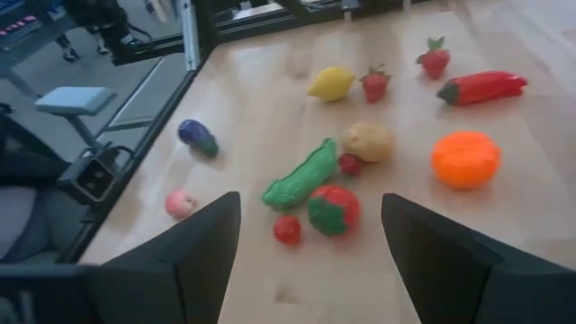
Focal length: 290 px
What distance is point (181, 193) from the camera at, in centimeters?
It's roughly 32.2 centimeters from the lens.
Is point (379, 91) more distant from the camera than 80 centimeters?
No.
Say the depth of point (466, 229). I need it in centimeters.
I'd say 7.3 centimeters.
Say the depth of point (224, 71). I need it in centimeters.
I'd estimate 56.0 centimeters.
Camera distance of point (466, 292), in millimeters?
It's roughly 63 millimeters from the lens.
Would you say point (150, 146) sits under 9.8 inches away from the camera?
No.
